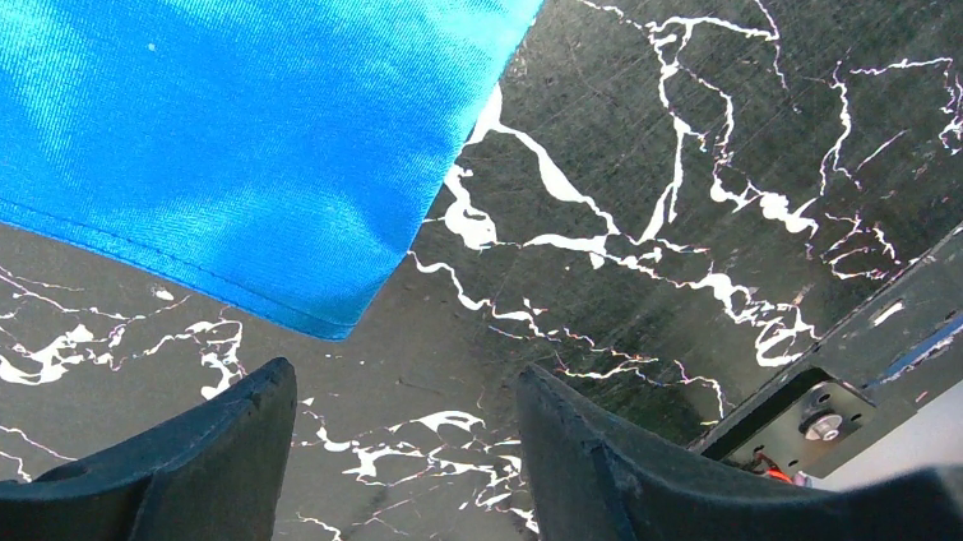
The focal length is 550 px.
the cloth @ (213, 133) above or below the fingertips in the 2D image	Above
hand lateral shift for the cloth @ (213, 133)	Left by 4.5 centimeters
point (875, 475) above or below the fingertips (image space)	Below
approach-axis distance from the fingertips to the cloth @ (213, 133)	3.3 centimeters
